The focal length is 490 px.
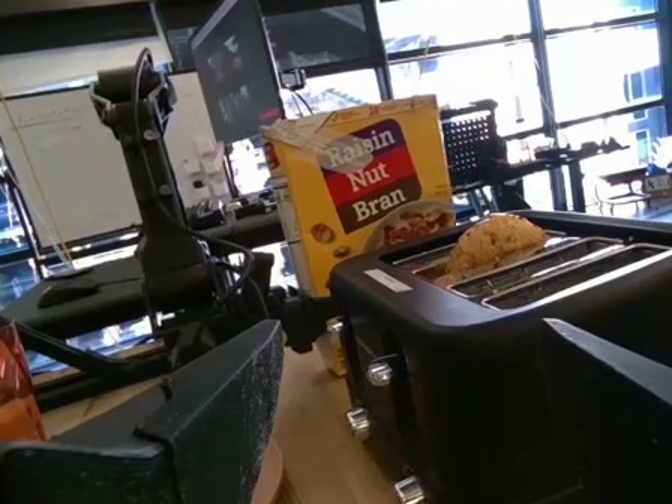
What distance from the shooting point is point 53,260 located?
282.3 centimetres

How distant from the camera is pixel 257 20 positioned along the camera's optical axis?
1.051m

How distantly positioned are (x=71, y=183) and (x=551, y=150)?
2.723 metres

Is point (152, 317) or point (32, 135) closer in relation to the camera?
point (152, 317)

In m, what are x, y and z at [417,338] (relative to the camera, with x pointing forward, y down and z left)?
(0.259, 0.046, -0.044)

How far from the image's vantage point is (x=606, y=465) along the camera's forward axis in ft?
0.259

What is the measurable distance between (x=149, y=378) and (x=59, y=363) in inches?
6.01

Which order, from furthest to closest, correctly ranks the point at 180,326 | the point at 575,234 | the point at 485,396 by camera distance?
1. the point at 180,326
2. the point at 575,234
3. the point at 485,396

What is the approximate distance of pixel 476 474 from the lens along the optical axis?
248 millimetres

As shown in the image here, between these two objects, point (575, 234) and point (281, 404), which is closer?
point (575, 234)

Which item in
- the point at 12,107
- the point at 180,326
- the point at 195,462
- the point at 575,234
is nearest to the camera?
the point at 195,462

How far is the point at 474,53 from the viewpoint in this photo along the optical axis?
3803 mm

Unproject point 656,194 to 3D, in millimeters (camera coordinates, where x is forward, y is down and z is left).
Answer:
(3924, -489, -2706)

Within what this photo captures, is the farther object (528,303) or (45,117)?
(45,117)

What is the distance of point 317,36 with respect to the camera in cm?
352.3

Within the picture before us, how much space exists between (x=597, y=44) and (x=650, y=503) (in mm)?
4948

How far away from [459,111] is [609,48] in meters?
2.511

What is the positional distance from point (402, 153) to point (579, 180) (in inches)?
118.56

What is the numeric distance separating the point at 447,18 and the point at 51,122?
9.252 ft

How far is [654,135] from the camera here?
436.7cm

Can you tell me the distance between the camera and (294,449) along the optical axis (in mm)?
464

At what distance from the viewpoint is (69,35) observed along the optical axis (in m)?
3.031

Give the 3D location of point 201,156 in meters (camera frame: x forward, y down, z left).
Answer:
(2.354, -0.450, 0.629)
